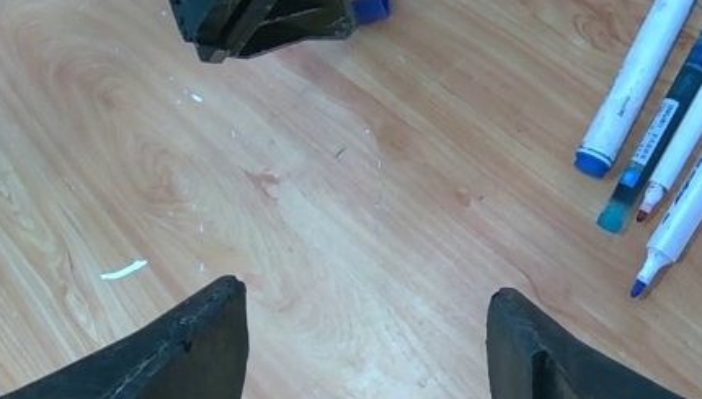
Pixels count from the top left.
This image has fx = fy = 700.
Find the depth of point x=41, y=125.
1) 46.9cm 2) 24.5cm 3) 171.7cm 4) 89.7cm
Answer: 1
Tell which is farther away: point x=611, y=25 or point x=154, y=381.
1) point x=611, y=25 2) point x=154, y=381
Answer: 1
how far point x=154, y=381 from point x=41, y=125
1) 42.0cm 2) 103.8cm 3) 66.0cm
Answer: 1
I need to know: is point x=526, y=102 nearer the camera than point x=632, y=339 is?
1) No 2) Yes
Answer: 1
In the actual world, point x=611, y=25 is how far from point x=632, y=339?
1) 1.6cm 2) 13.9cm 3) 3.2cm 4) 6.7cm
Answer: 2
